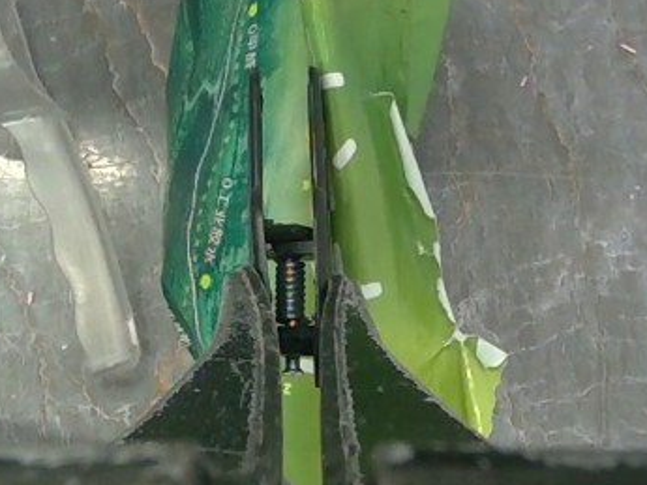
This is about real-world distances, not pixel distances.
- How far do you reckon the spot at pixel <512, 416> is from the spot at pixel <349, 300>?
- approx 28cm
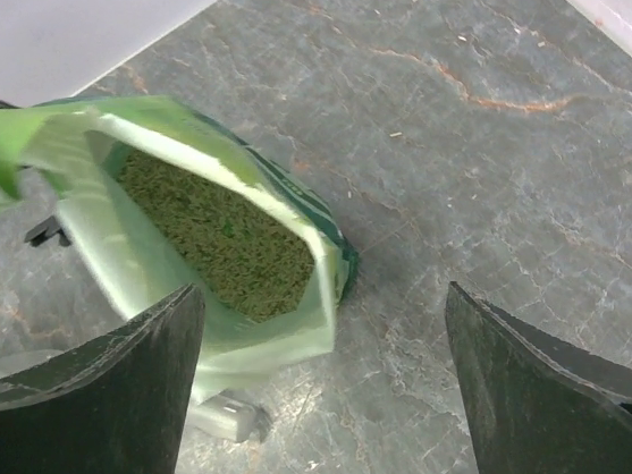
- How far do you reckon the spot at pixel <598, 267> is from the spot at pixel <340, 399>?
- approx 20cm
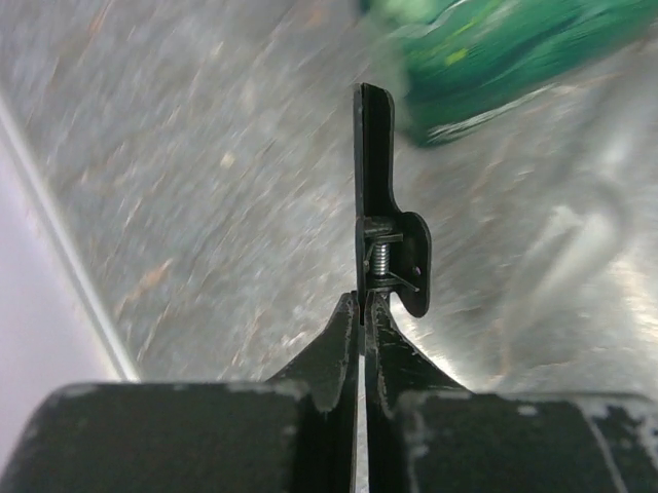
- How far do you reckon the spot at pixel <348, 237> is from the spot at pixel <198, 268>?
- approx 12cm
